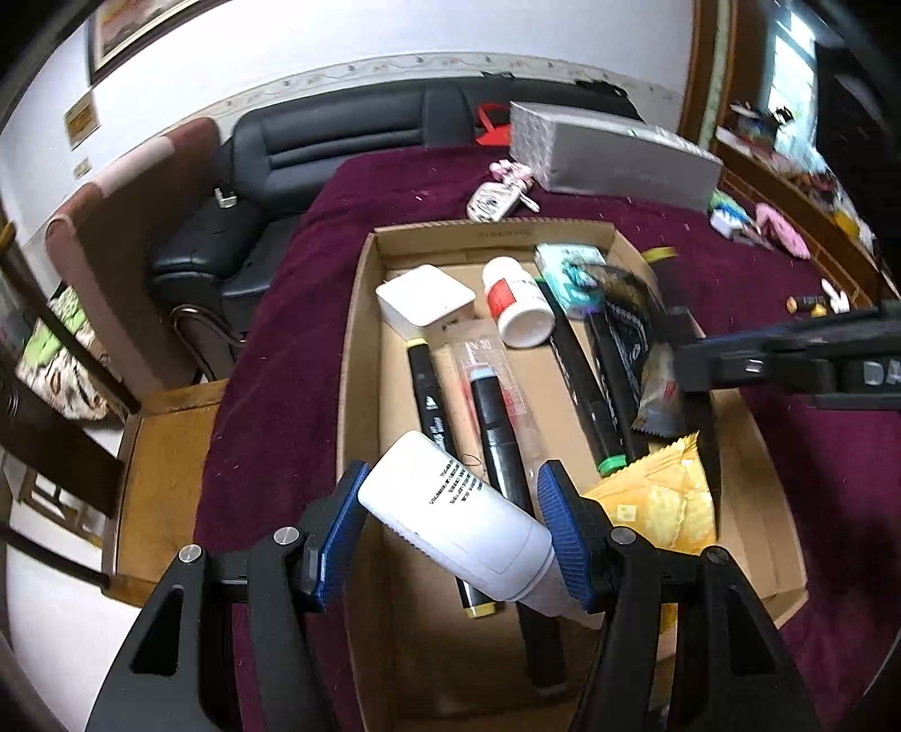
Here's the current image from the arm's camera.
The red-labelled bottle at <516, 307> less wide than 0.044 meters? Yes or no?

Yes

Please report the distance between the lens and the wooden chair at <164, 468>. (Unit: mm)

It's about 427 millimeters away.

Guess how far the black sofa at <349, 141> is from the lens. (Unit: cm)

Roughly 103 centimeters from the viewpoint.

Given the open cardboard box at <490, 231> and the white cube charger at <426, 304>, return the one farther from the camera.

The open cardboard box, by depth.

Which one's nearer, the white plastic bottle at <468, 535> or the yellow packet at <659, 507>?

The white plastic bottle.

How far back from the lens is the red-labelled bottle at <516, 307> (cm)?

About 18 centimeters from the camera.

